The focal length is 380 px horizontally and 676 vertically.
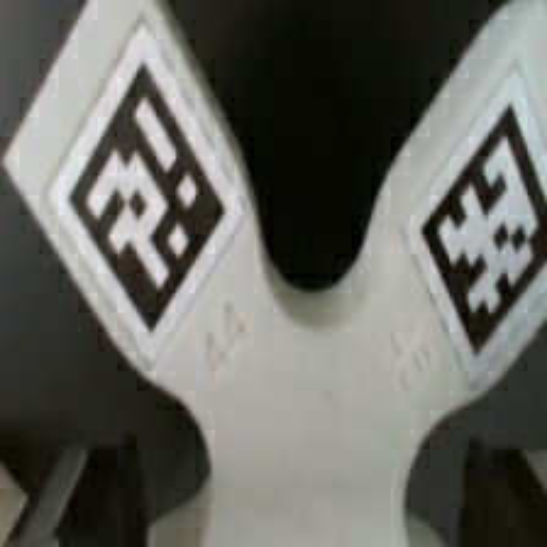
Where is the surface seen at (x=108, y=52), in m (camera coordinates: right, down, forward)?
(-0.028, -0.020, 0.065)

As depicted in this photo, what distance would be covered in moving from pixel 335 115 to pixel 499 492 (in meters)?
0.063

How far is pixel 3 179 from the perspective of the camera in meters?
0.105

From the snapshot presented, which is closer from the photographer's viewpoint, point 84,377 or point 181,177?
point 181,177

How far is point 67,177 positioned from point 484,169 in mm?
76

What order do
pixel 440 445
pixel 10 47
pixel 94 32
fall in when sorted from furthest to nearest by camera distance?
pixel 440 445 > pixel 10 47 > pixel 94 32

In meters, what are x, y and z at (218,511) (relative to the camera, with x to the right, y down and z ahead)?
(-0.012, 0.028, 0.081)

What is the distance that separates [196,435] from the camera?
120mm

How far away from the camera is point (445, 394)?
3.10 inches

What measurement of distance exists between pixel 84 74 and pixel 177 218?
20 mm

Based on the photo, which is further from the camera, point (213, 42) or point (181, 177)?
point (213, 42)

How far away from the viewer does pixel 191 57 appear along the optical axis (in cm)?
7.2

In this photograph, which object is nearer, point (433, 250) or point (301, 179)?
point (433, 250)

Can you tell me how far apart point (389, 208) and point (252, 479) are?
1.64 inches

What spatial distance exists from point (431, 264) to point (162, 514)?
0.310 feet

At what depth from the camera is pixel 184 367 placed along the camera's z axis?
7.5 cm

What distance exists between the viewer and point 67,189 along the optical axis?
0.068 metres

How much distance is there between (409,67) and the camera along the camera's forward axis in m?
0.105

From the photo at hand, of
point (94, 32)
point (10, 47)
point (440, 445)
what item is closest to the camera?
point (94, 32)

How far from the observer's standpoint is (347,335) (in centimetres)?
7.6

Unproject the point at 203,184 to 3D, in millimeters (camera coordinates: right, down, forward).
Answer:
(-13, -9, 69)

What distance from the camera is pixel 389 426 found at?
0.079m

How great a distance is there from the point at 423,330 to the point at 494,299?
0.047 feet
